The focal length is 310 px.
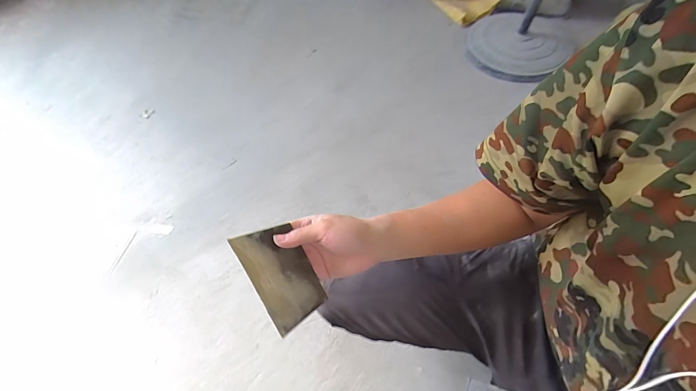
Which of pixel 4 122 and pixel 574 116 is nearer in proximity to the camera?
pixel 574 116

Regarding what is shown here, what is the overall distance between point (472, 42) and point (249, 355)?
1356 millimetres

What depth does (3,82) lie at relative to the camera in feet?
4.150

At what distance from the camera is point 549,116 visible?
0.304 meters

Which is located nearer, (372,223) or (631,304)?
(631,304)

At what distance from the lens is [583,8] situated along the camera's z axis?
1.205 m

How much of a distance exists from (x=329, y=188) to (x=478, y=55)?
0.798 meters

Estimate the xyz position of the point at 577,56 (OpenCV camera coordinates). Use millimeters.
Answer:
(207, -125, 274)

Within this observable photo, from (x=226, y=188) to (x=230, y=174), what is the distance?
54 millimetres

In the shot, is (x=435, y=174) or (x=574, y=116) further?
(x=435, y=174)

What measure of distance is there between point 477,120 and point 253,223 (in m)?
0.882

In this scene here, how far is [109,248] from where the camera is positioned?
0.947 m

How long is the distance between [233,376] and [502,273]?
668 millimetres

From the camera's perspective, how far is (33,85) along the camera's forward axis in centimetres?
129.7

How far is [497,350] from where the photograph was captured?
475mm

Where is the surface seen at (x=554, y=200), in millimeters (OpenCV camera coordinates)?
(230, 6, 339)

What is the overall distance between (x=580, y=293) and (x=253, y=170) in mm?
930

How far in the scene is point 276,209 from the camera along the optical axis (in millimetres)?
963

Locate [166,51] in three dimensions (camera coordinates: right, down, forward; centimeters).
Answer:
(-91.3, -72.2, 153.3)

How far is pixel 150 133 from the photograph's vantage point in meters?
1.253

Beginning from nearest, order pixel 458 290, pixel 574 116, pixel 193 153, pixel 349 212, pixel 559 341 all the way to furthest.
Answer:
pixel 574 116 → pixel 559 341 → pixel 458 290 → pixel 349 212 → pixel 193 153

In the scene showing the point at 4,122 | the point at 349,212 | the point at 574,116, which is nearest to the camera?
the point at 574,116

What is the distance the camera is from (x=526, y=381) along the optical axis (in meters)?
0.437
